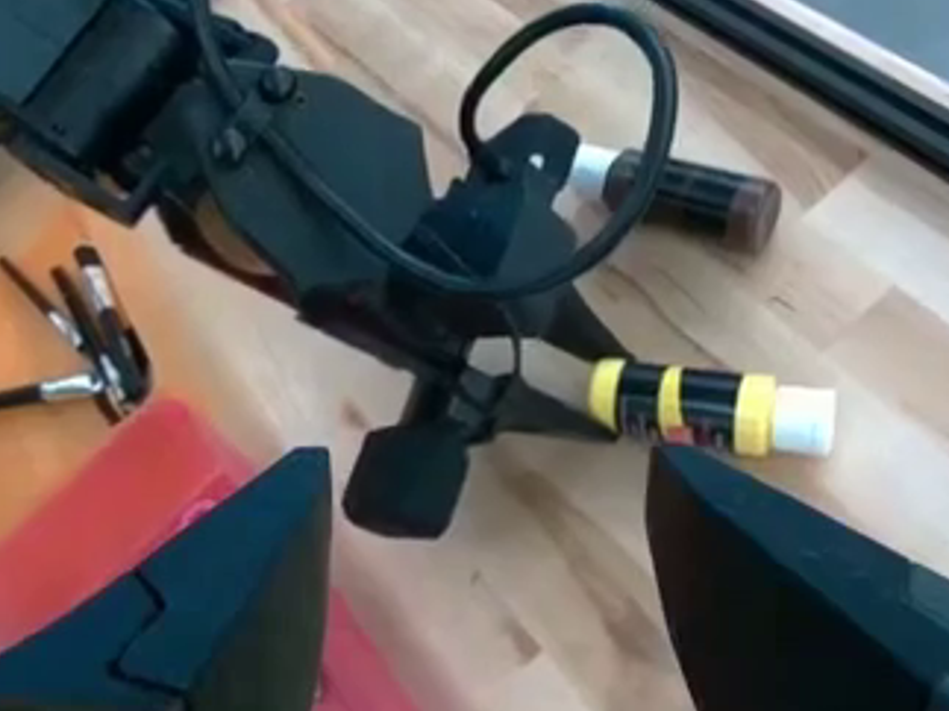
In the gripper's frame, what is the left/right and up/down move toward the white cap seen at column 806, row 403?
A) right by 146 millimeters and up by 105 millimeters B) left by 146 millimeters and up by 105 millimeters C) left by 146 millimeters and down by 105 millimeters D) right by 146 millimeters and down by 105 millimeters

D

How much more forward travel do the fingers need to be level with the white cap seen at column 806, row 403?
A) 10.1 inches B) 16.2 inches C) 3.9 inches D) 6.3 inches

A

